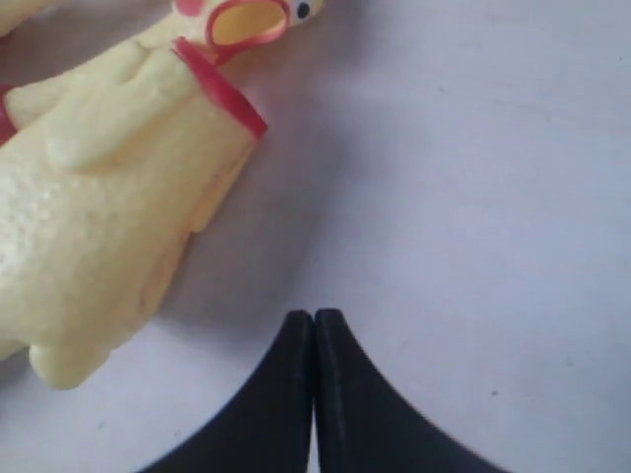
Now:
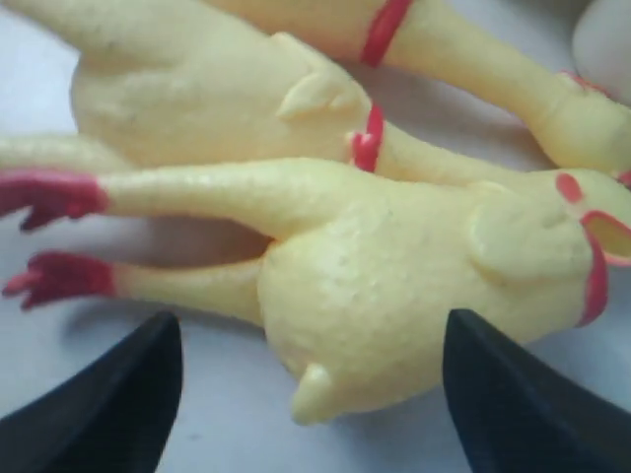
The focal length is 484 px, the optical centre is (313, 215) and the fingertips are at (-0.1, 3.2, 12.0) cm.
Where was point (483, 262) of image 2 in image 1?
[74, 165]
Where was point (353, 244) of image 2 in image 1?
out of view
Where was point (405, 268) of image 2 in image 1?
[15, 223]
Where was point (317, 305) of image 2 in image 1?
out of view
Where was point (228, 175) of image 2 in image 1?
out of view
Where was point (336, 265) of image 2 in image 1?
out of view
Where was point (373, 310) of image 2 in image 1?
[7, 281]
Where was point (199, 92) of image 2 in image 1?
out of view
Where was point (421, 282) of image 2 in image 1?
[34, 224]
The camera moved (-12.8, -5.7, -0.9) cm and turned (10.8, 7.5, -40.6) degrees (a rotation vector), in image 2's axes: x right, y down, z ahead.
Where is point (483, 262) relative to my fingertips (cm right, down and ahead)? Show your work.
Same point in image 1: (74, 165)
Lens distortion: small
With the camera's turn undone = (74, 165) rotated by (-10.8, -7.5, 40.6) degrees = (69, 78)
Parallax in x = 69 - 483 = -414 px
Pixels from centre = 69 - 313 = -244 px
Depth = (focal length × move right - pixels from centre × move ahead) / parallax = (484 × (-12.8) - (-244) × (-0.9)) / (-414) = (-6195.2 - 219.6) / (-414) = -6414.8 / (-414) = 15.5 cm
Right of the camera = (x - centre x) × depth / focal length = (483 - 313) × 15.5 / 484 = 5.4 cm
Down from the camera = (y - centre y) × depth / focal length = (262 - 215) × 15.5 / 484 = 1.5 cm
From the fingertips = (right, down, depth) - fingertips = (5.4, 1.5, 15.5) - (-0.1, 3.2, 12.0) = (5.5, -1.7, 3.5) cm
Between the fingers? no
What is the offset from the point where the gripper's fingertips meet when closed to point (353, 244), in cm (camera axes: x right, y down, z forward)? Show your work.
Same point in image 1: out of view, so can't triangulate
Depth ≈ 15.4 cm
Right of the camera = (x - centre x) × depth / focal length = (353 - 313) × 15.4 / 484 = 1.3 cm
Down from the camera = (y - centre y) × depth / focal length = (244 - 215) × 15.4 / 484 = 0.9 cm
From the fingertips = (right, down, depth) - fingertips = (1.3, 0.9, 15.4) - (-0.1, 3.2, 12.0) = (1.4, -2.3, 3.4) cm
Between the fingers? no
